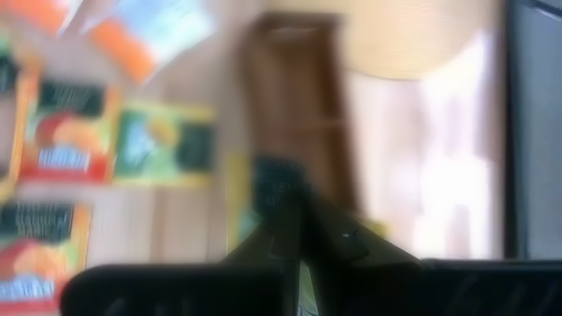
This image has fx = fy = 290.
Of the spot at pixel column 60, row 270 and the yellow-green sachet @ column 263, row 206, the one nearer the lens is the yellow-green sachet @ column 263, row 206.
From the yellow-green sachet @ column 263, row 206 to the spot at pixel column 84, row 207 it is 17.5 cm.
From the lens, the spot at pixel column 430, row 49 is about 33.3 cm away.
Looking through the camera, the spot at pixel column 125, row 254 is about 22.1 cm away.
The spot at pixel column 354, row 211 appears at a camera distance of 24.9 cm.
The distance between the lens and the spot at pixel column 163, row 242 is 23.0 cm.
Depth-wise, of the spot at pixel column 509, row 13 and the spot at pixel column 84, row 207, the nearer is the spot at pixel column 84, row 207.
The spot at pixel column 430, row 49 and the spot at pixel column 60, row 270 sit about 41.5 cm from each other.
